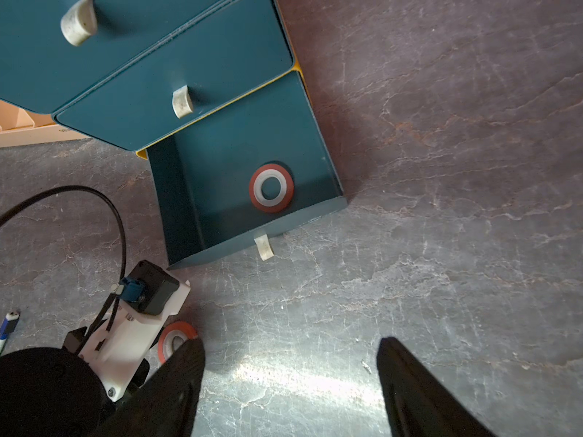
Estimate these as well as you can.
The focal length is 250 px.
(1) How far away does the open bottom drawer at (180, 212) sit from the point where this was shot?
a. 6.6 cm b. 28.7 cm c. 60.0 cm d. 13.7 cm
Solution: b
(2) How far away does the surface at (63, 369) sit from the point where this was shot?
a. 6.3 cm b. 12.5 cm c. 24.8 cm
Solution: b
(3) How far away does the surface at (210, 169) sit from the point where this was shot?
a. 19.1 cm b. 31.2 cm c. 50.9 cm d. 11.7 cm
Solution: b
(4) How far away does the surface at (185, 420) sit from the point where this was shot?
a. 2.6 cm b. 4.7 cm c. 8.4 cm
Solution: c
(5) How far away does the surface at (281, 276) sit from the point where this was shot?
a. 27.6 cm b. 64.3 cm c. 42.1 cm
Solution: a
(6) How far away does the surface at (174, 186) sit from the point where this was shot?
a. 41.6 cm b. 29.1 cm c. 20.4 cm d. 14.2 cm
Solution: b
